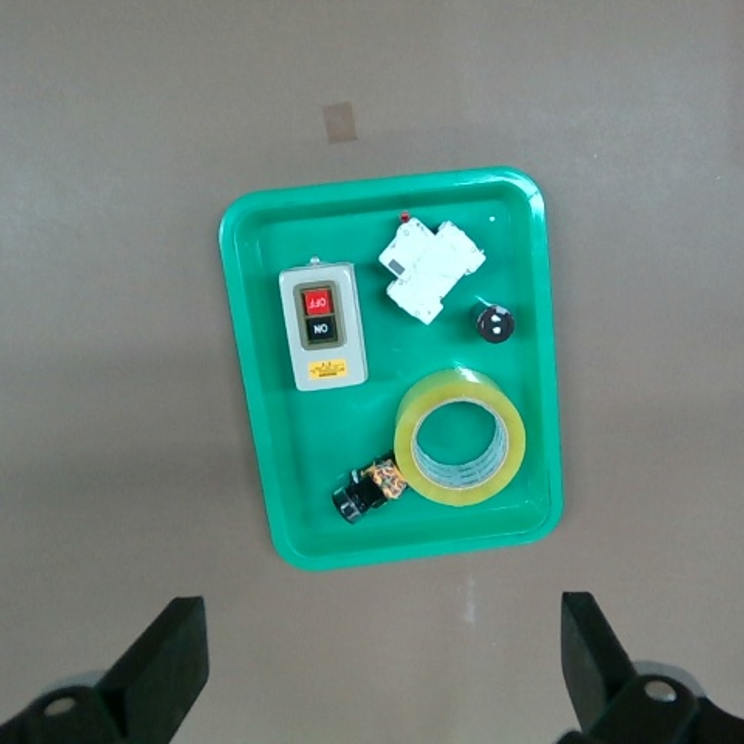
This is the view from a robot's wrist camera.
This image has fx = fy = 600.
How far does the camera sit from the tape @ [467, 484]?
roughly 520 millimetres

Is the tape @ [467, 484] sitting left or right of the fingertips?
right

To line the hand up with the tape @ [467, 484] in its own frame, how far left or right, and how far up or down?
46 millimetres right, 60 millimetres down

